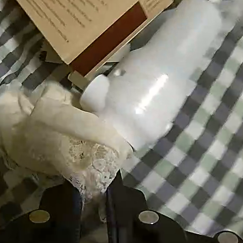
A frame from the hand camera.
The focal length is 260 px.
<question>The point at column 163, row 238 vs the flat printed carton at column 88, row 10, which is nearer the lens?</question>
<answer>The point at column 163, row 238 is closer to the camera.</answer>
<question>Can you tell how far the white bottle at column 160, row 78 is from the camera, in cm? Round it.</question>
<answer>I'd say 13cm.</answer>
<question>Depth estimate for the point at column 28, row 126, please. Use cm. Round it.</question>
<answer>Depth: 11cm.</answer>
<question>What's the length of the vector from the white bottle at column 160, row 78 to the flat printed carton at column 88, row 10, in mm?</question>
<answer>Straight line: 57mm.</answer>
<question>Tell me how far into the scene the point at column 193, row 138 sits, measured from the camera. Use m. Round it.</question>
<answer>Roughly 0.15m.</answer>
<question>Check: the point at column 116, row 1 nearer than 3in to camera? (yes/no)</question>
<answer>no</answer>
